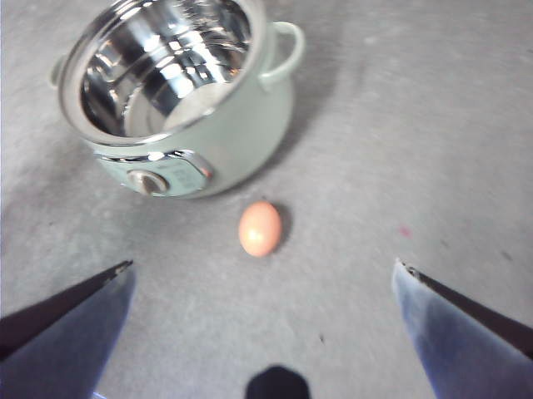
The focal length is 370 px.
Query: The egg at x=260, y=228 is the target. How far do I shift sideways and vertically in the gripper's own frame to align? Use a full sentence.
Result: Aligning the claw with the egg at x=260, y=228 in the gripper frame takes 1.2 cm left and 9.3 cm down.
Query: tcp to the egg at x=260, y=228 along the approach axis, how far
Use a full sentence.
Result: The egg at x=260, y=228 lies ahead of the gripper tips, along the gripper axis, by 22.7 cm.
